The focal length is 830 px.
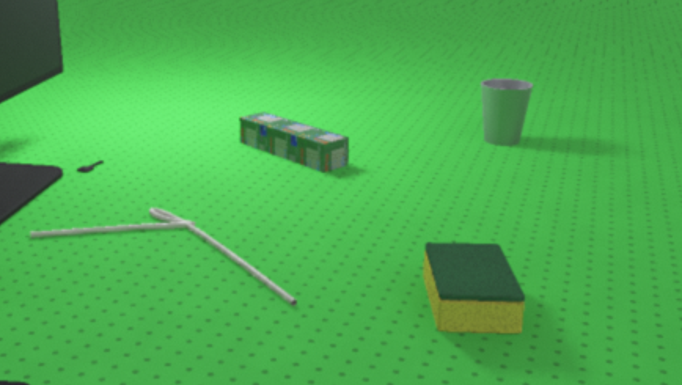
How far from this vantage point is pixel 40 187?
1.007 meters

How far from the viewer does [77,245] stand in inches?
34.25

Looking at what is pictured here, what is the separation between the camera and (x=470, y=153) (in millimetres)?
1205

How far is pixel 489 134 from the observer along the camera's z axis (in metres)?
1.243

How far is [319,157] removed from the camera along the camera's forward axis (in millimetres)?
1109

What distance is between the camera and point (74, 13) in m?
2.463

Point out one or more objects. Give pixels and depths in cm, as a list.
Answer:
- box (294, 140): 113.8 cm

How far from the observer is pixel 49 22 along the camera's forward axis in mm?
1168

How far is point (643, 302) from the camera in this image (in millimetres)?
798
